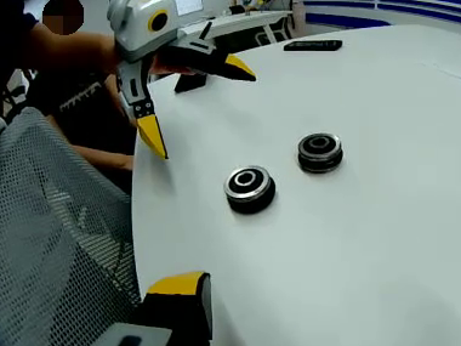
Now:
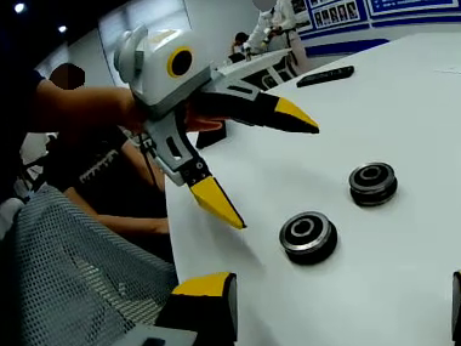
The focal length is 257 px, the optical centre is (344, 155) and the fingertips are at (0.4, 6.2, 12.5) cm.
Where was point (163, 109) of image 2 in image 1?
[136, 56]
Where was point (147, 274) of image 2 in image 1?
[105, 201]
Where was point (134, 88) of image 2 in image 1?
[118, 35]
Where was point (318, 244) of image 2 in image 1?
[255, 195]
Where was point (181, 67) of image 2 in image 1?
[158, 25]
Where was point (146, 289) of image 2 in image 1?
[102, 213]
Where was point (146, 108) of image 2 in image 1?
[125, 52]
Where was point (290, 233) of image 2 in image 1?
[233, 182]
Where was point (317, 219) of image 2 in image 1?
[259, 173]
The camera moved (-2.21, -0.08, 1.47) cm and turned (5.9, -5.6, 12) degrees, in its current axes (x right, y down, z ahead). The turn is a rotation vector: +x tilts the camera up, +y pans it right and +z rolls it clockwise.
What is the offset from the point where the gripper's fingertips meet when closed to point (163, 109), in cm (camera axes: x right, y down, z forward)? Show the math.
In image 1: (136, 56)
Lens distortion: too large to triangulate
Estimated depth ≈ 18.2 cm
Right of the camera ≈ -15.9 cm
Down from the camera ≈ -4.0 cm
From the fingertips = (right, down, depth) - fingertips = (-15.9, -4.0, 18.2) - (0.4, 6.2, 12.5) = (-16.3, -10.2, 5.7) cm
If I closed now, would that point be between the fingertips? no
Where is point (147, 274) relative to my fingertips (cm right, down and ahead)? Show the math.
In image 1: (105, 201)
Lens distortion: too large to triangulate
Estimated depth ≈ 16.8 cm
Right of the camera ≈ -18.4 cm
Down from the camera ≈ 11.2 cm
From the fingertips = (right, down, depth) - fingertips = (-18.4, 11.2, 16.8) - (0.4, 6.2, 12.5) = (-18.8, 5.0, 4.3) cm
If I closed now, would that point be between the fingertips? no
